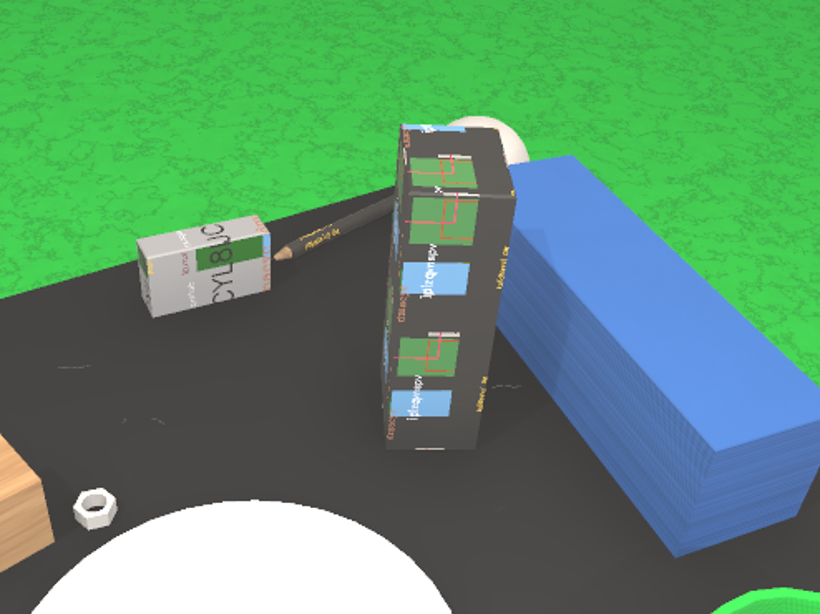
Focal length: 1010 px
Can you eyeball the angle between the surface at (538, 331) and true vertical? roughly 0 deg
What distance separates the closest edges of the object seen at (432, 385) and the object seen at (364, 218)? roughly 9.1 centimeters
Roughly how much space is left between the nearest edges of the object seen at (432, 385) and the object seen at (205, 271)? roughly 7.6 centimeters
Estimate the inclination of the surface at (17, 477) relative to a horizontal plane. roughly 0 deg
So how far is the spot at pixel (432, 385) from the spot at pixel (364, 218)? roughly 16.7 centimeters
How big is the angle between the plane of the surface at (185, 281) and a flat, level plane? roughly 90 deg
